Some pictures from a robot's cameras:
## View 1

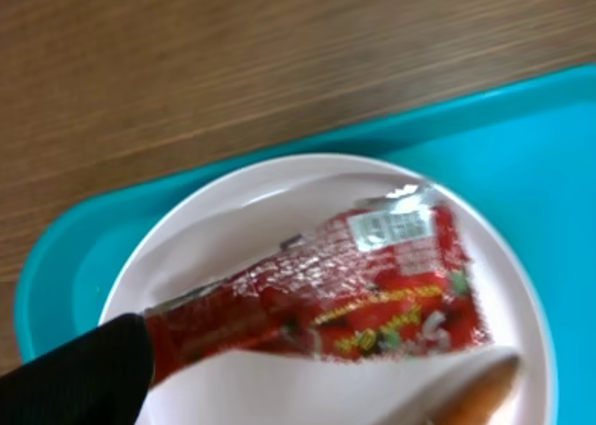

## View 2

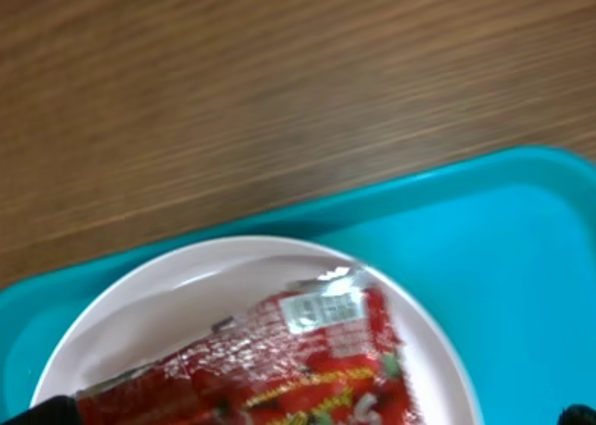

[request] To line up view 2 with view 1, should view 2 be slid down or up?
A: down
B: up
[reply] B
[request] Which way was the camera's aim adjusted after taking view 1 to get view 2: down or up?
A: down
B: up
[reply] B
